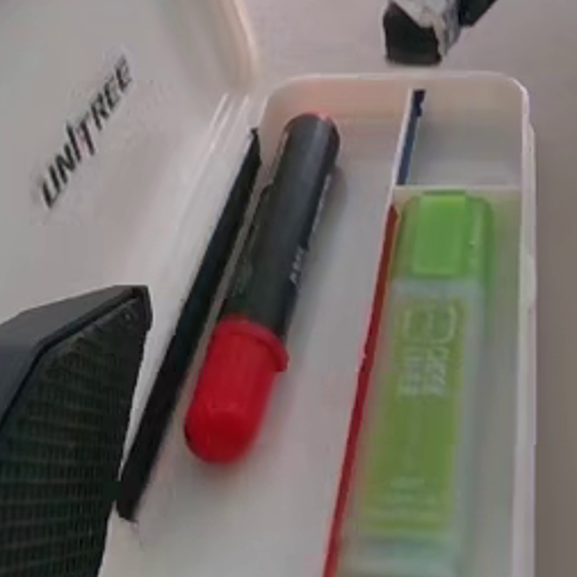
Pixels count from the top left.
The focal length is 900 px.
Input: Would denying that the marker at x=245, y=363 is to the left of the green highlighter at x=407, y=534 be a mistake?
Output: yes
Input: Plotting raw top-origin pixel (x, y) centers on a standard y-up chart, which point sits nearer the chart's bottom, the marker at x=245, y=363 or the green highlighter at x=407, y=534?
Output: the marker
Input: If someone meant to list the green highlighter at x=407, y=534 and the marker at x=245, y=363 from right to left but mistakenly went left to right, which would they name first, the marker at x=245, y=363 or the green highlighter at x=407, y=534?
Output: the marker
